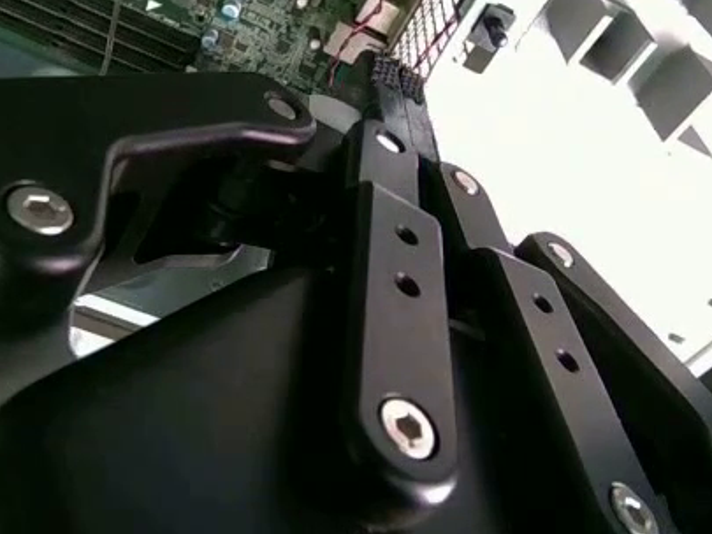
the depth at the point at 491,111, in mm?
Somewhere near 389 millimeters.
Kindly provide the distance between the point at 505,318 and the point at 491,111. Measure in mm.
Just about 307 millimeters.
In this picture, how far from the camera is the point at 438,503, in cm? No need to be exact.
Roughly 7 centimeters from the viewpoint.
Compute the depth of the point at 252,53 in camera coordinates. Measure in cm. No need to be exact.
Close to 35 centimeters.
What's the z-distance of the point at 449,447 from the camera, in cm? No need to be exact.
About 7 centimeters.
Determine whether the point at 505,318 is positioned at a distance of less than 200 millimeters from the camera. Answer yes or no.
Yes
